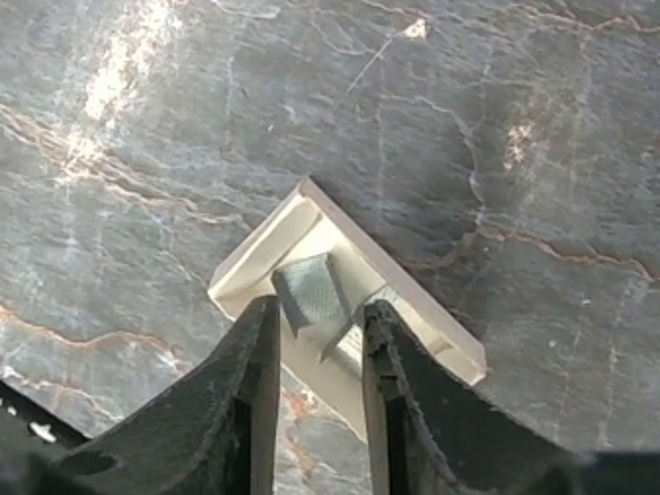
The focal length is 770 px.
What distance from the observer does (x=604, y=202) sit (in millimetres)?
156

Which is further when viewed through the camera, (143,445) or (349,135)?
(349,135)

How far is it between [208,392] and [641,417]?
112 millimetres

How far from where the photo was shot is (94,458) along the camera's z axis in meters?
0.077

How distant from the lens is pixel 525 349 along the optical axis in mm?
168

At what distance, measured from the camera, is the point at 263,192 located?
6.44 inches

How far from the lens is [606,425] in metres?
0.172

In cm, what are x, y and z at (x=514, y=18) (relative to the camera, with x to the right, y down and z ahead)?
(3.5, -4.4, 14.6)

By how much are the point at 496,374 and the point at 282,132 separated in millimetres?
71

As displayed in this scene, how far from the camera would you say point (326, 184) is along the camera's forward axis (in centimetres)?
16.1

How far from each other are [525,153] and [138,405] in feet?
0.351

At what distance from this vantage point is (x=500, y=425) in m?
0.088

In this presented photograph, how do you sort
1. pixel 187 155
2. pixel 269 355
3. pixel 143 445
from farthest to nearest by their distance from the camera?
pixel 187 155 → pixel 269 355 → pixel 143 445

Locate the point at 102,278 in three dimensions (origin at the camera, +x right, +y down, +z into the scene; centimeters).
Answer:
(-5.2, 0.7, 17.5)

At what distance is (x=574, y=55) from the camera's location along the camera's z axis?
147 mm

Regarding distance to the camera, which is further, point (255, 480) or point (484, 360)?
point (484, 360)

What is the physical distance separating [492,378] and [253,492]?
7.2cm

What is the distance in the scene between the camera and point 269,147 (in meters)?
0.160

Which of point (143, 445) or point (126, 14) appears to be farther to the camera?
point (126, 14)

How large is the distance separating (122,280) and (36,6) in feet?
0.202

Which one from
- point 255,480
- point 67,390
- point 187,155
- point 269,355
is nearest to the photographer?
point 255,480

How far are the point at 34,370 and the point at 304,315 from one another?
7.4cm

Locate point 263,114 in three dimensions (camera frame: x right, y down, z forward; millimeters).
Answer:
(-14, -28, 158)
